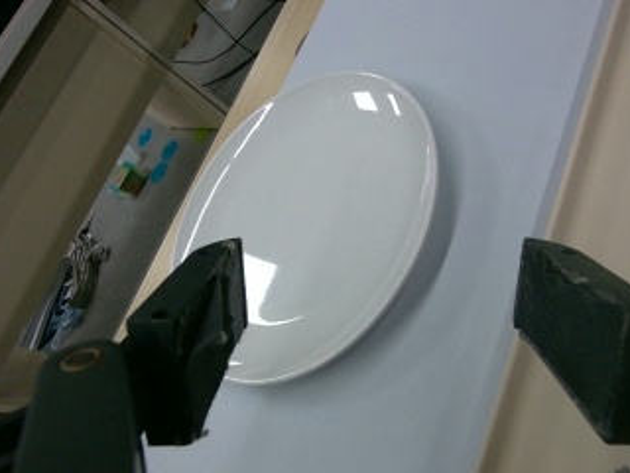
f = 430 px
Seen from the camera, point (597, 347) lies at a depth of 7 cm.
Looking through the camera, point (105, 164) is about 138 cm away.
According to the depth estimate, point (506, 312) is 17 cm from the camera.
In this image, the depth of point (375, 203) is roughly 24 cm.
